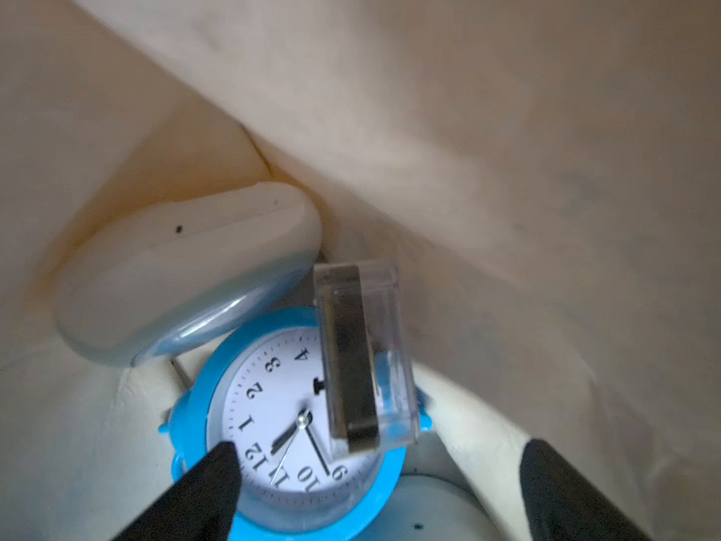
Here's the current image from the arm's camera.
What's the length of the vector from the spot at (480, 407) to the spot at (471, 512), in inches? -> 2.5 inches
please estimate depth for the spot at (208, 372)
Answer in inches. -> 6.7 inches
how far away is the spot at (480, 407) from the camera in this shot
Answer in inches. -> 5.4 inches
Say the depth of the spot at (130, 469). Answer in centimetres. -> 19.5 centimetres
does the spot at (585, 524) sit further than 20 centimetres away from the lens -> no
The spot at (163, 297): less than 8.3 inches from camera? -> yes
